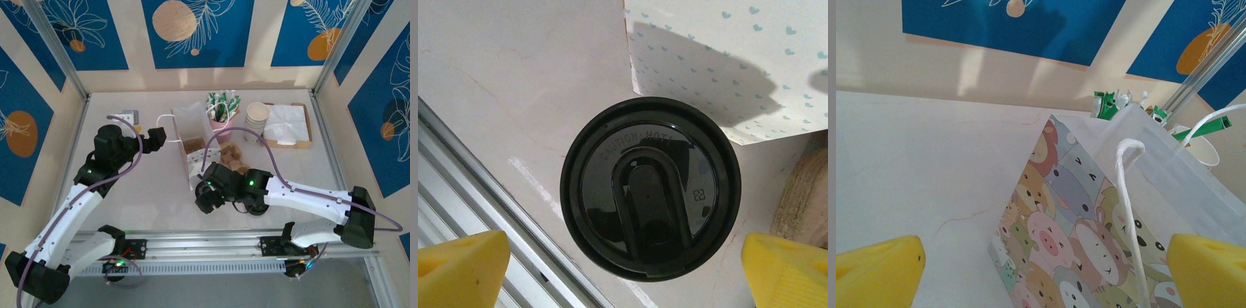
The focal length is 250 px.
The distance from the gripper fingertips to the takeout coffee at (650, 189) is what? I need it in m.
About 0.027 metres

